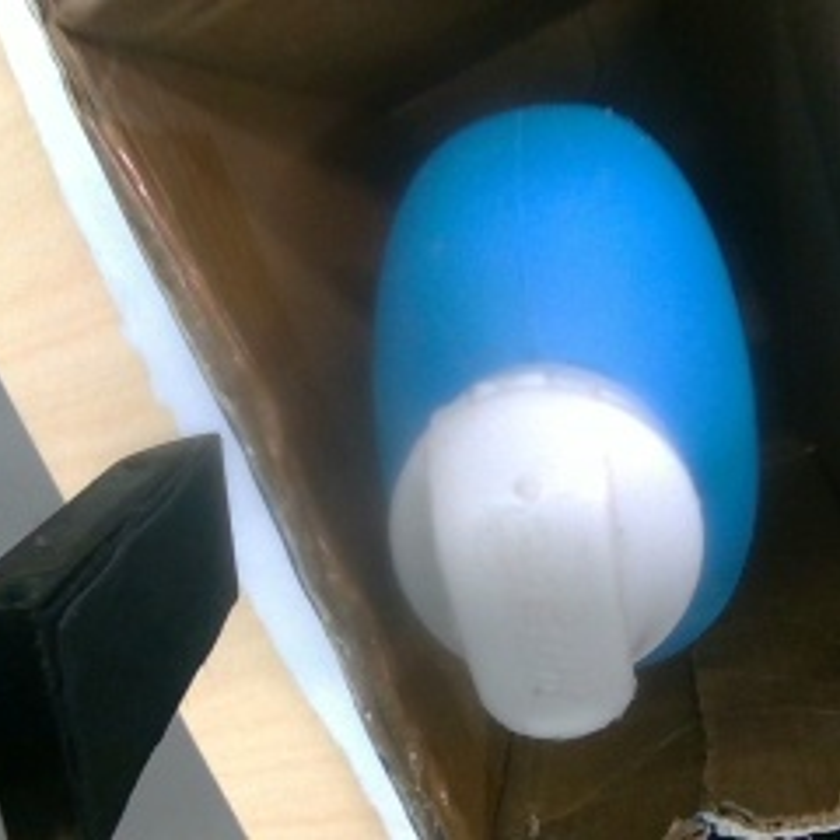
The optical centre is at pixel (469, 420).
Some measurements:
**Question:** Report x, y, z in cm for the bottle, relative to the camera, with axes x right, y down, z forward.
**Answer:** [1.0, 0.0, 7.4]

